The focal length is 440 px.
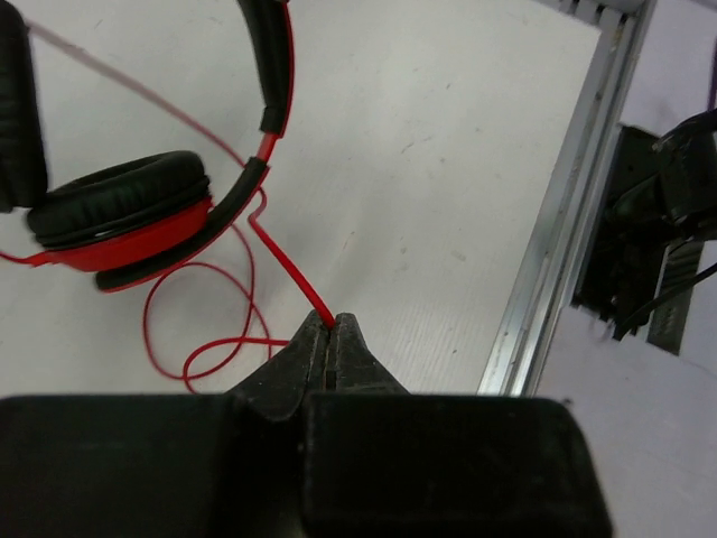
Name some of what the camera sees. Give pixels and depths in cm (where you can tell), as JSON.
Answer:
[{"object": "thin red cord", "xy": [286, 263]}, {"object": "aluminium rail", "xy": [560, 224], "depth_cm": 42.4}]

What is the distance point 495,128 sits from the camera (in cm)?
43.6

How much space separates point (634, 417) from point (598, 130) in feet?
0.935

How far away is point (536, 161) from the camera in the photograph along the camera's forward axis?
43.2 centimetres

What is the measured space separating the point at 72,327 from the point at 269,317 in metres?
0.160

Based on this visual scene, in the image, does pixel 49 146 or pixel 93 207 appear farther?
pixel 49 146

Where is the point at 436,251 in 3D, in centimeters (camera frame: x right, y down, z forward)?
(7.9, -2.0, 40.1)

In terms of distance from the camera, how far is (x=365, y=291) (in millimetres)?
386

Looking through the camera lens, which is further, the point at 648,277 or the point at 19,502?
the point at 648,277

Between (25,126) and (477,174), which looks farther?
(477,174)

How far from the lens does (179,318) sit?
366 mm

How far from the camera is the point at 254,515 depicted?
4.9 cm

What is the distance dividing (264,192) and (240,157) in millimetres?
42

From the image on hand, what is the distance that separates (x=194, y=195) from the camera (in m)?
0.217

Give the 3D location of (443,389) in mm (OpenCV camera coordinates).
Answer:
(79, 98, 372)

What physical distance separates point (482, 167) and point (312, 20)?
0.750 feet

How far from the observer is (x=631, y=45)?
0.488 meters

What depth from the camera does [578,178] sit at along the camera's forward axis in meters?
0.438
